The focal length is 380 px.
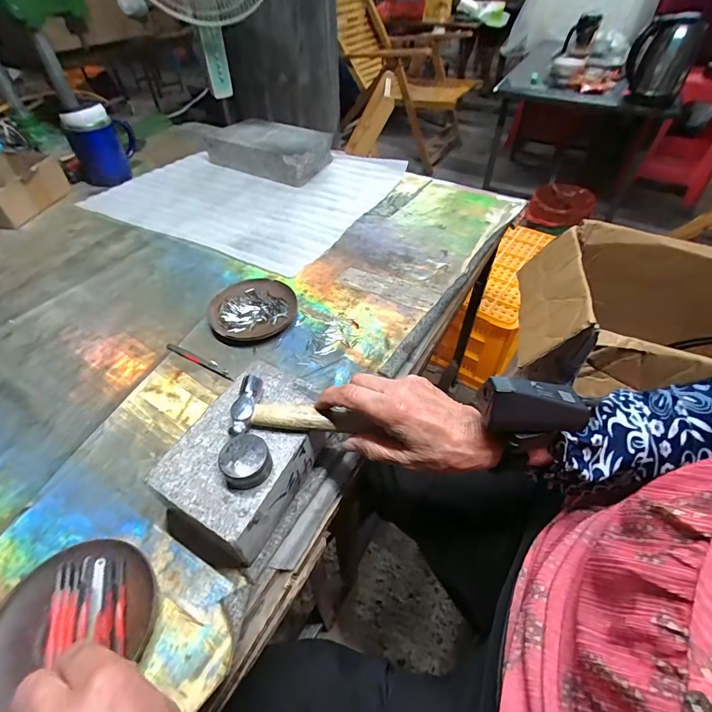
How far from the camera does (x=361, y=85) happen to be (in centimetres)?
201.3

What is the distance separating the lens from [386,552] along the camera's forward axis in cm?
82.3

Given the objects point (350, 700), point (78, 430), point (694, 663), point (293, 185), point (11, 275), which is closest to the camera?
point (694, 663)

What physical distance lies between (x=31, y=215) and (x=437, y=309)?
28.98 inches

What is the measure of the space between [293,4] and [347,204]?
1096 millimetres

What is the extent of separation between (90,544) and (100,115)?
0.785 m

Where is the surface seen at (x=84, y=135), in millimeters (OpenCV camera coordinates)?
(-523, -425, 734)

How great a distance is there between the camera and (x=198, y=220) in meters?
0.684

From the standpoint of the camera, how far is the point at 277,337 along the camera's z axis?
1.606ft

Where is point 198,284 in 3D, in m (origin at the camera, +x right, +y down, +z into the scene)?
(-0.234, -0.106, 0.566)

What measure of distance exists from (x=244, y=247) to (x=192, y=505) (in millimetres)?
452

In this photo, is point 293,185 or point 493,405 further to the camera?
point 293,185

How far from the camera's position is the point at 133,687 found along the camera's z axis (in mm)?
199

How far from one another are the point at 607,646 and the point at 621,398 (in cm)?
17.5

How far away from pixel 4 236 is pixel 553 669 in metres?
0.930

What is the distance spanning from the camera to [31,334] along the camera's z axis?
495mm

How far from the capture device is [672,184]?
75.02 inches

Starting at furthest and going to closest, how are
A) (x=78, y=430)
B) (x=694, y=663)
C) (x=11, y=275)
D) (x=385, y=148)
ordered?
(x=385, y=148)
(x=11, y=275)
(x=78, y=430)
(x=694, y=663)

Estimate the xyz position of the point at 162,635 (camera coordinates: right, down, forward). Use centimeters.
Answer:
(-14.5, 20.9, 28.5)

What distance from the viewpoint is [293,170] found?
0.760 metres

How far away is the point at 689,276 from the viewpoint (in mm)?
543

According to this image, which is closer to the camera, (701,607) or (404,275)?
(701,607)

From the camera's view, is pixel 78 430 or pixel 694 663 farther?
pixel 78 430
